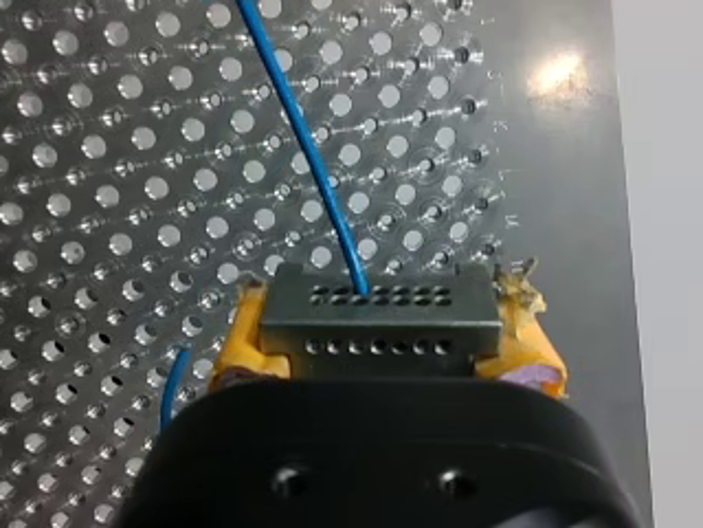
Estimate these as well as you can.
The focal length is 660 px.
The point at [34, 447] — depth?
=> roughly 30.3 cm
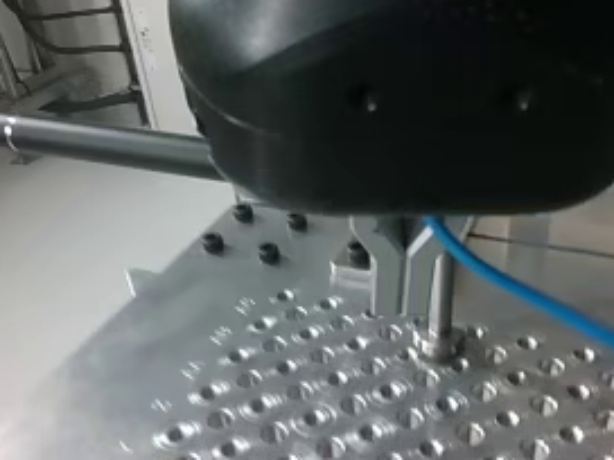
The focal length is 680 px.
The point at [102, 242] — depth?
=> roughly 168.3 cm
